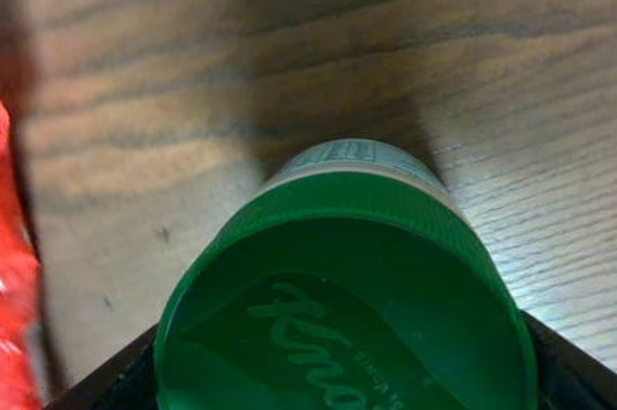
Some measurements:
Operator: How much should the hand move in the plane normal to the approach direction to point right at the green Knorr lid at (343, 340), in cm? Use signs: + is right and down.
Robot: 0.2, -1.7
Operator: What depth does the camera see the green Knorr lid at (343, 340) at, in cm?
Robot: 7.6
